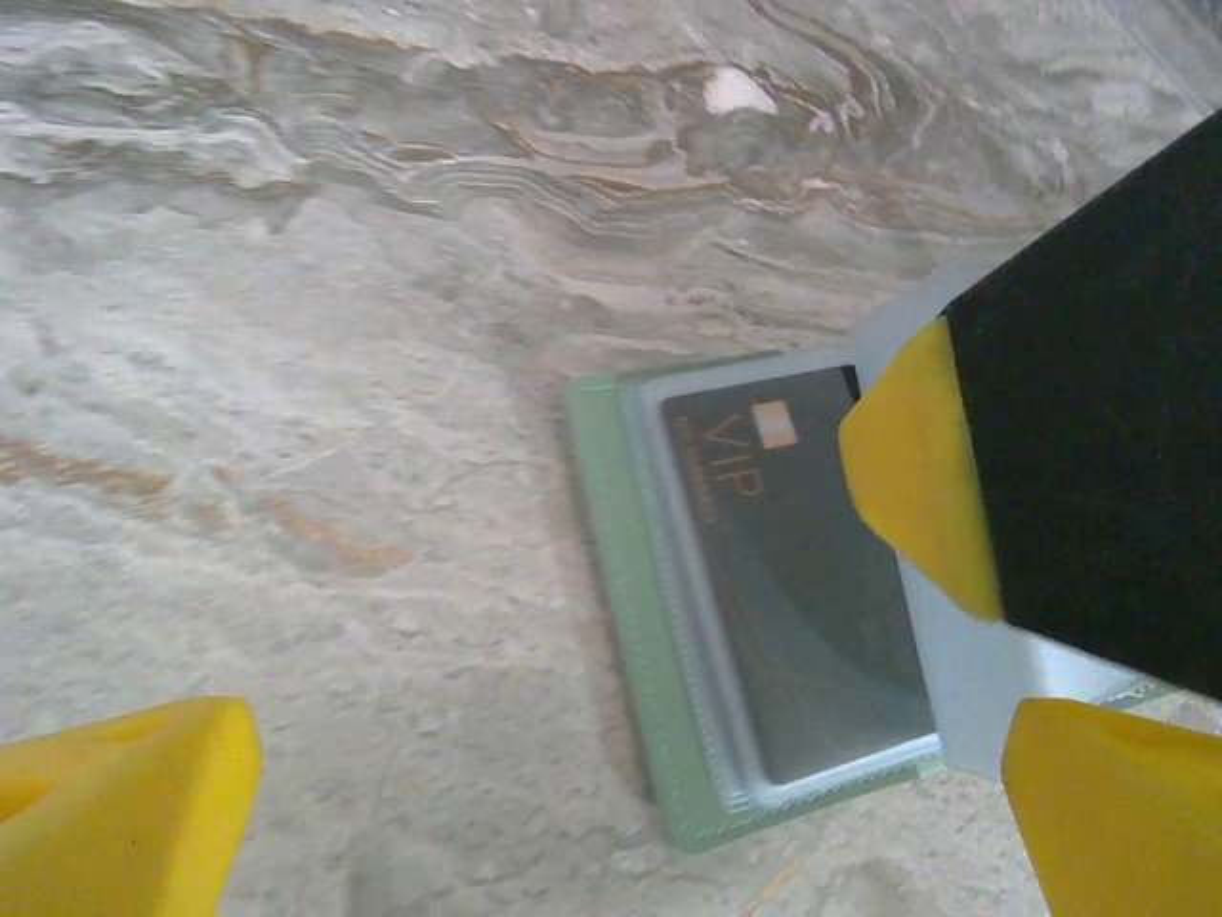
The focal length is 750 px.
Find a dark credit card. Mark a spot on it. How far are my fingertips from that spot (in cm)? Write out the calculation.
Where the fingertips would meet: at (630, 741), depth ~ 9.3 cm
Dark credit card: at (812, 610), depth ~ 16.3 cm
Forward = object depth - fingertip depth = 16.3 - 9.3 = 7.0 cm
Right of the fingertips ~ 4.0 cm
Down from the fingertips ~ -0.2 cm
Total distance = sqrt(forward**2 + right**2 + down**2) = sqrt(7.0**2 + 4.0**2 + (-0.2)**2) = 8.1 cm
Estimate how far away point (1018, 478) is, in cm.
7.9
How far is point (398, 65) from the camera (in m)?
0.205
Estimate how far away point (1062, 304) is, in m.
0.074
